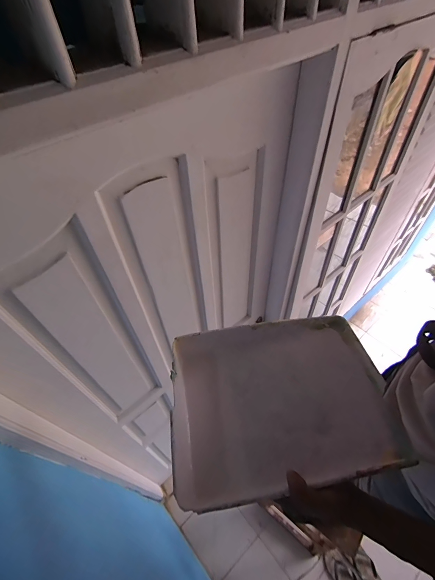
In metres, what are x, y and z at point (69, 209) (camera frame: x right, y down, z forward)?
(-0.229, -0.124, 0.447)

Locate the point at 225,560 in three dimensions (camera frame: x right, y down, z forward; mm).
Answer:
(43, 1494, 1596)

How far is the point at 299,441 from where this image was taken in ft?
1.535

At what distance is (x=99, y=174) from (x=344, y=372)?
0.535 metres

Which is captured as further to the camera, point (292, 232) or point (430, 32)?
point (292, 232)

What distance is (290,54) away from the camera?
1.519ft

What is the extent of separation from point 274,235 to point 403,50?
572 mm

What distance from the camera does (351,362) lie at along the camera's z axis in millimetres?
533

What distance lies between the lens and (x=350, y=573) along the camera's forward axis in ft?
5.106

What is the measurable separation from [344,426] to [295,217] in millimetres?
744

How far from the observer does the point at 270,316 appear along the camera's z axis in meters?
1.246

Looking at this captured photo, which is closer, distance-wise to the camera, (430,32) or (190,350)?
(190,350)

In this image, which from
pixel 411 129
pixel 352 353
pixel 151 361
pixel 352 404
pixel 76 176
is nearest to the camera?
pixel 76 176

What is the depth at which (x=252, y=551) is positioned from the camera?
5.308 ft

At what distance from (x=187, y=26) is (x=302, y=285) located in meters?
0.994

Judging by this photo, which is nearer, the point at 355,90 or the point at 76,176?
the point at 76,176

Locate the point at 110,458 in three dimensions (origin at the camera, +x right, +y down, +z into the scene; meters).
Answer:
(-0.384, 0.603, 1.030)

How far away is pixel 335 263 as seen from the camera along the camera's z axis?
4.282ft

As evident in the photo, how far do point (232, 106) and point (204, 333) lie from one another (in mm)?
425

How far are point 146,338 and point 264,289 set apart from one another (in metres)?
0.592

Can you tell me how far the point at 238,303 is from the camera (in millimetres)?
1134

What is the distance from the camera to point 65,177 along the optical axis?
417 millimetres

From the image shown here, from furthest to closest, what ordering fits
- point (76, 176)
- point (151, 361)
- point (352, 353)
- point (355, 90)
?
point (151, 361) > point (355, 90) > point (352, 353) > point (76, 176)
